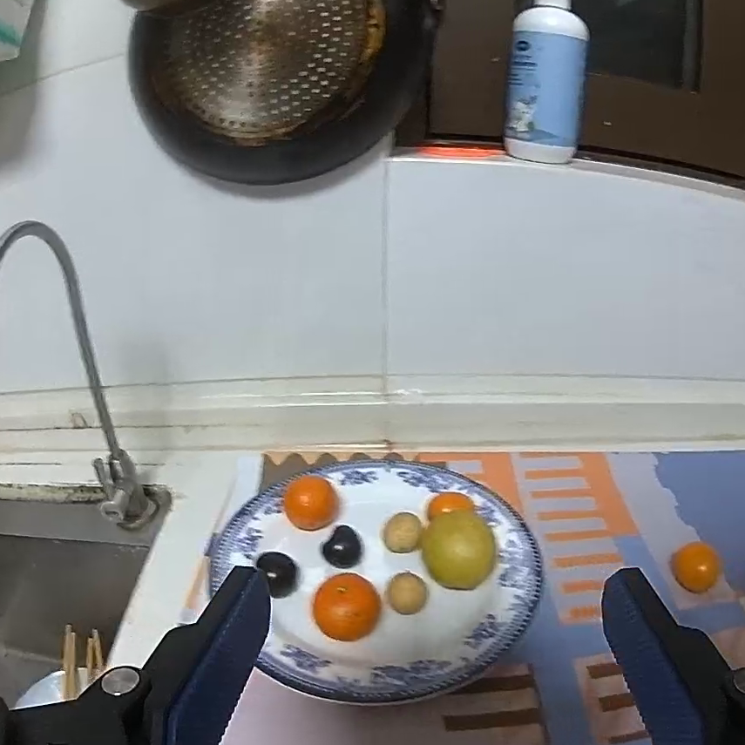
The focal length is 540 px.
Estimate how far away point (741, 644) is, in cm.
29.1
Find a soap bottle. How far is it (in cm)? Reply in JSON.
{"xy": [547, 70], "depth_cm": 33.2}
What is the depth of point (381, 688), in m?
0.259
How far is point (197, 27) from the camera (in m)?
0.253
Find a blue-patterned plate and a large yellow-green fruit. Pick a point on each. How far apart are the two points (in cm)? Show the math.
Blue-patterned plate: pixel (512, 601), depth: about 31.6 cm
Large yellow-green fruit: pixel (460, 551), depth: about 31.7 cm
Offset across the image: about 4.6 cm
Depth offset = 31.7 - 31.6 = 0.1 cm
Straight-line distance = sqrt(offset across the image^2 + depth offset^2) = sqrt(4.6^2 + 0.1^2) = 4.6 cm
